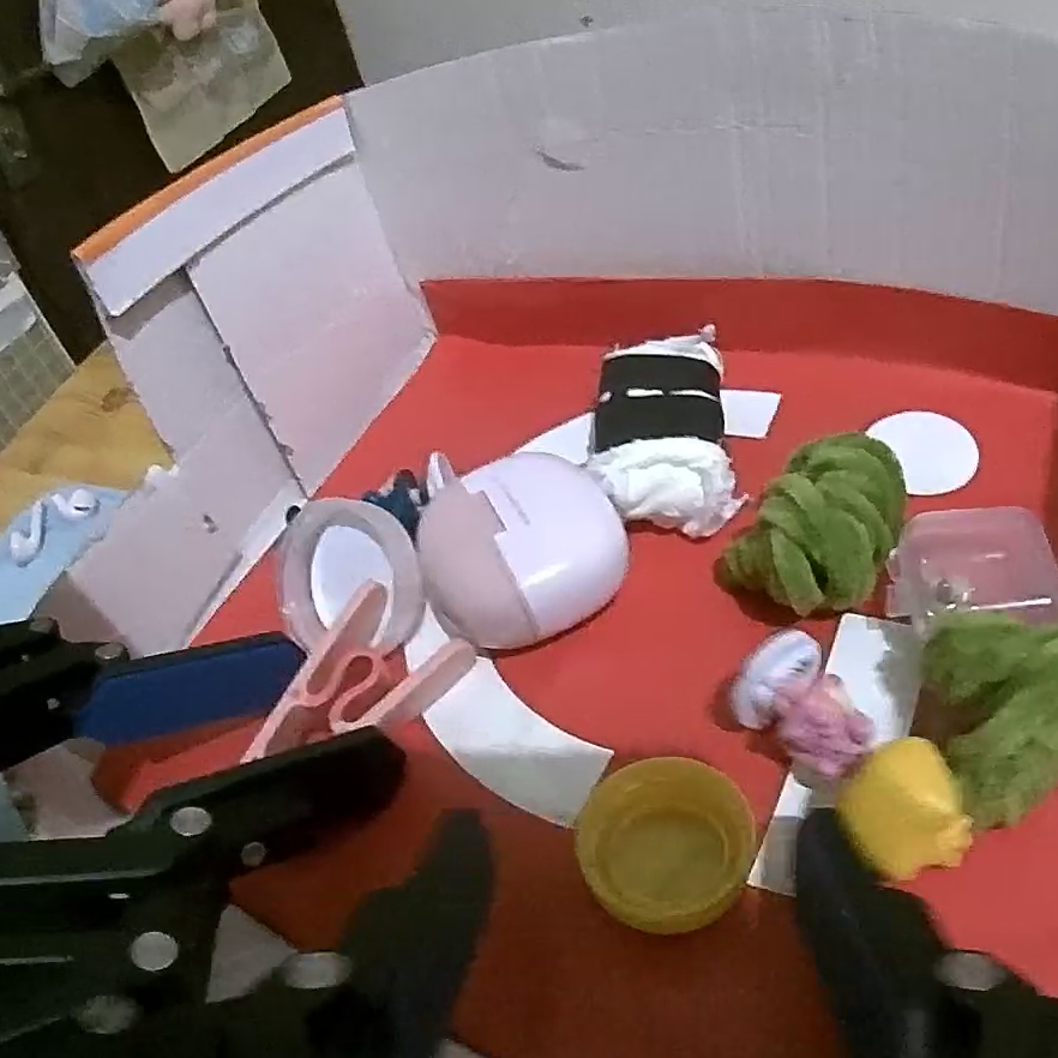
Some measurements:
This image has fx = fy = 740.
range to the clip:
155 mm.
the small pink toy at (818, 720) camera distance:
125 mm.
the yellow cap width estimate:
31 mm.
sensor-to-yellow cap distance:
125 mm.
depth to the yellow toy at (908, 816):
109 mm.
